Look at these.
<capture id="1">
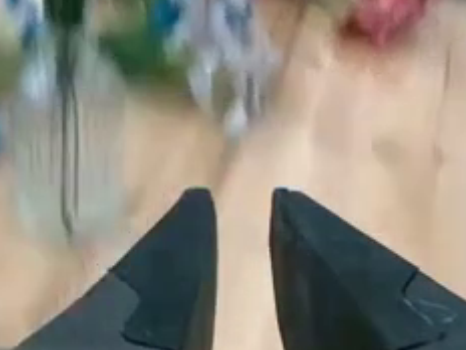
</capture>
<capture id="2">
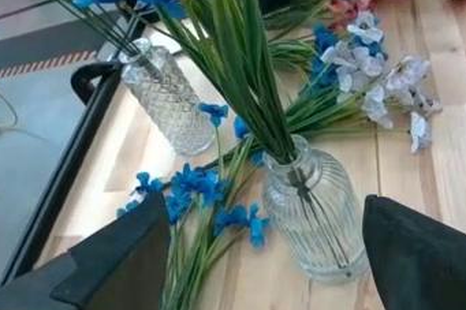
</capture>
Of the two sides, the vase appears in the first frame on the left.
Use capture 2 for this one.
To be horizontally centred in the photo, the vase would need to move left.
